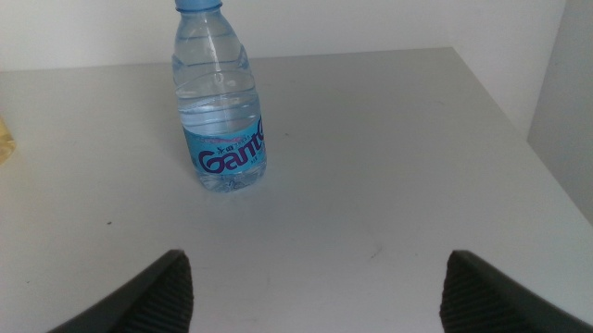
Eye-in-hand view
> Lateral offset, tool tip to the bottle seen at (215, 82)? (Unit: centimeters)
Probably 6.7 cm to the left.
> how far in front of the tool tip is the bottle seen at (215, 82), along the approach
(Unit: centimeters)
21.6 cm ahead.
> Q: Based on the wrist camera image, which vertical direction must the end effector shift to point directly at the bottle seen at (215, 82)?
Direction: up.
